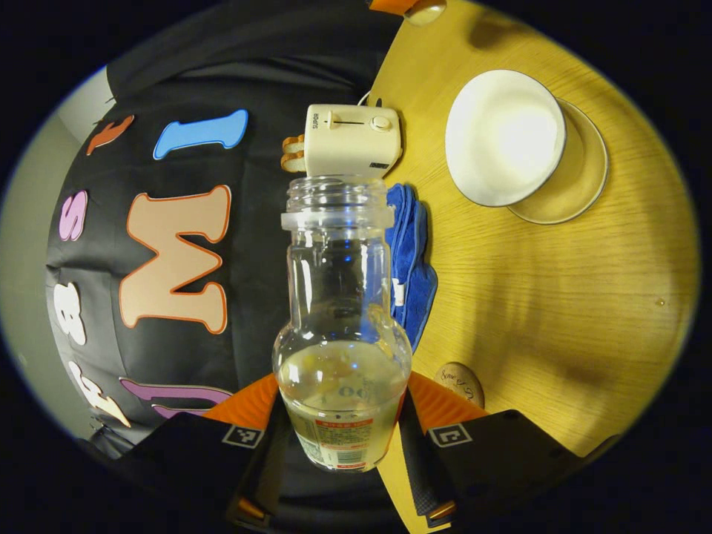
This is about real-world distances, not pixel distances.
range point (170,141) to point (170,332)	54.1 cm.
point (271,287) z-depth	46.9 cm.
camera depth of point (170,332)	39.8 cm.
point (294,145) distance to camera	36.9 cm.
